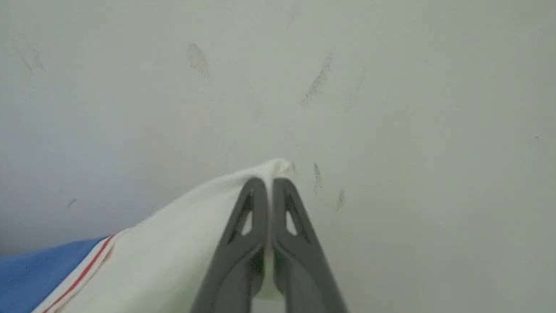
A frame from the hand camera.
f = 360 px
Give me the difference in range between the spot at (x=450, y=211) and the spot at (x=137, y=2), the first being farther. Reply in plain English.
by 3.4 centimeters

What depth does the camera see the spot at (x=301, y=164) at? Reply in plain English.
It's roughly 19.1 centimeters from the lens.

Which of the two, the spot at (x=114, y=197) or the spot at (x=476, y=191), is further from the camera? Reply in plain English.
That's the spot at (x=114, y=197).

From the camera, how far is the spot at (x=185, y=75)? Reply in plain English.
17.5 centimeters from the camera.

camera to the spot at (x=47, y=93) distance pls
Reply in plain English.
Estimated at 19.2 centimeters.

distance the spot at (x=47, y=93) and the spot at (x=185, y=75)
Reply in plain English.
approx 8.4 centimeters

